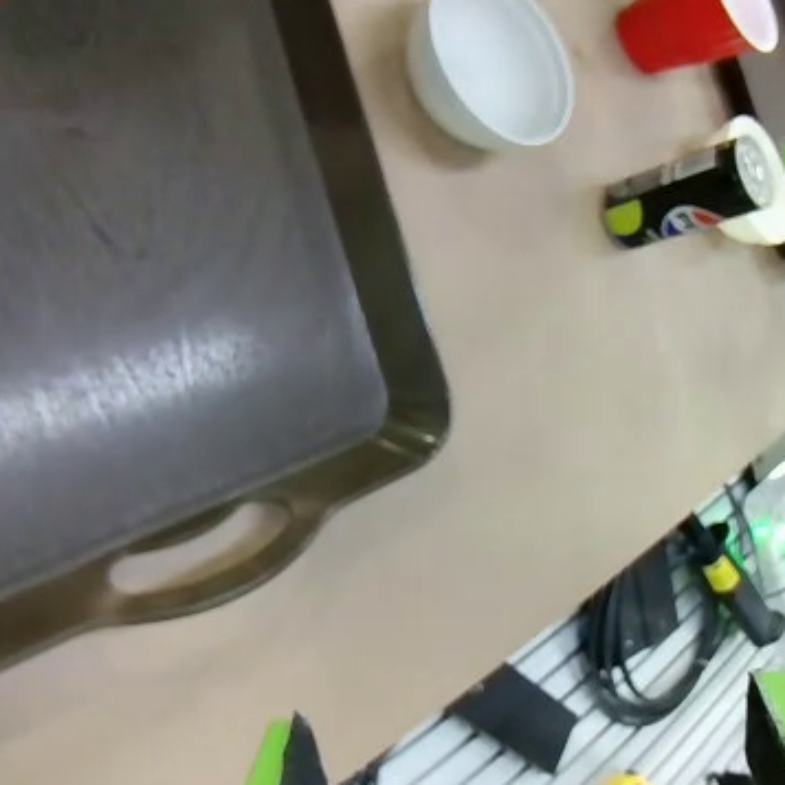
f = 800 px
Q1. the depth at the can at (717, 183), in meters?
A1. 0.483 meters

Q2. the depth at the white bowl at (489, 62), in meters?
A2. 0.469 meters

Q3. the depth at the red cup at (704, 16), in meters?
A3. 0.541 meters

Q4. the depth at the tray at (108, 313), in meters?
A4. 0.295 meters

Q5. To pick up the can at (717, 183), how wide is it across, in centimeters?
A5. 4.7 centimeters

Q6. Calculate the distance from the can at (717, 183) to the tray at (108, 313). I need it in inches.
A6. 14.4 inches

